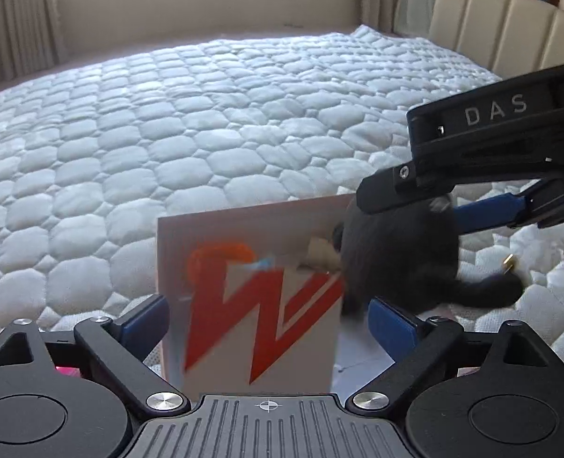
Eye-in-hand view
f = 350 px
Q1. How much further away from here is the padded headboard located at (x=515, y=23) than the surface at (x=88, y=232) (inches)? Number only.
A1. 20.3

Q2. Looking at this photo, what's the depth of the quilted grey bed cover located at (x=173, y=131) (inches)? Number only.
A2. 20.8

